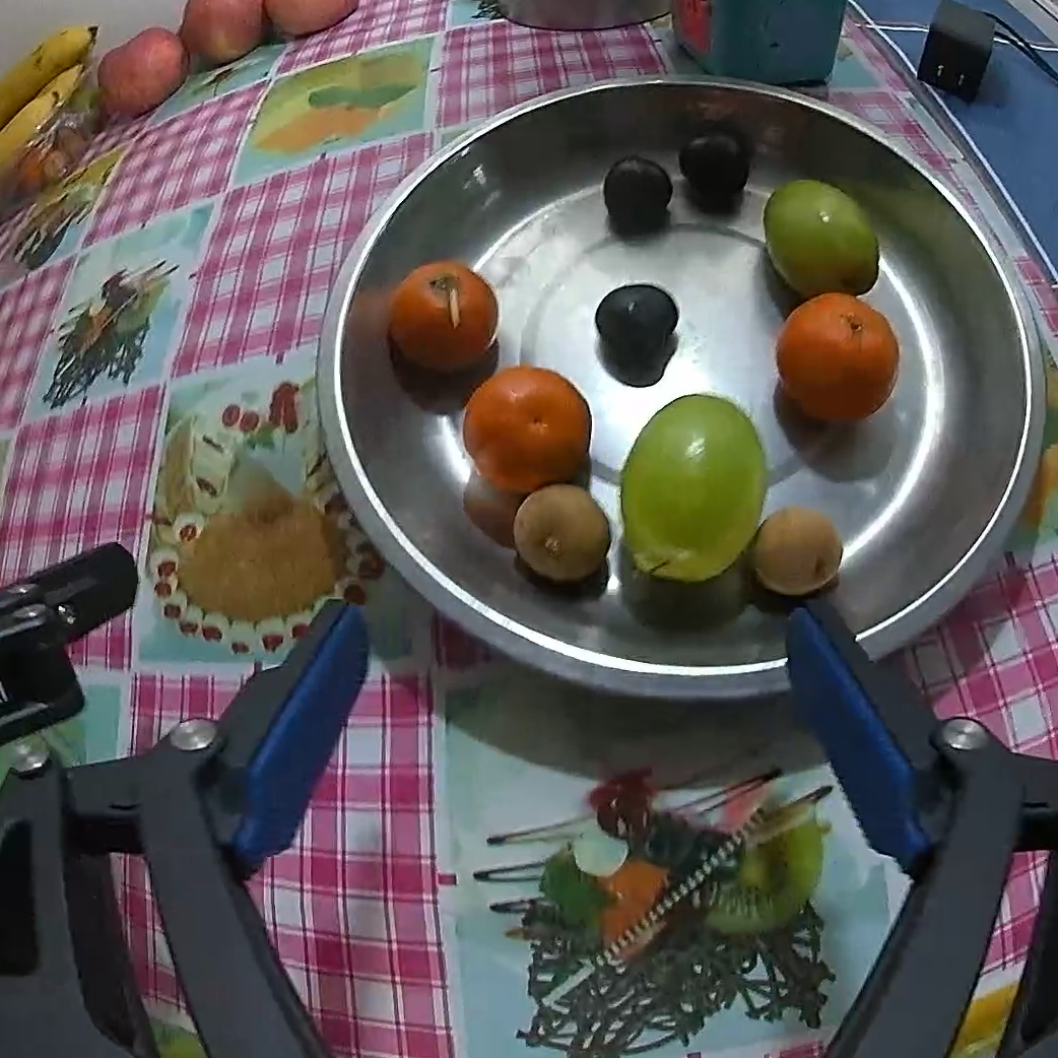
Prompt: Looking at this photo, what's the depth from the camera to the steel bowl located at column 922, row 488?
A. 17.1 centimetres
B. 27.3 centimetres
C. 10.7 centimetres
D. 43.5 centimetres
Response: A

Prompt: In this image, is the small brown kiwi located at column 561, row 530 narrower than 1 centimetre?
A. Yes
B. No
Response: B

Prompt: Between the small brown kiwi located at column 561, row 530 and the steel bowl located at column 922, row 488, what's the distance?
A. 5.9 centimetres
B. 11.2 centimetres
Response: B

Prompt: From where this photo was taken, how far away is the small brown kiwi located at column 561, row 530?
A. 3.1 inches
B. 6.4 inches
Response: B

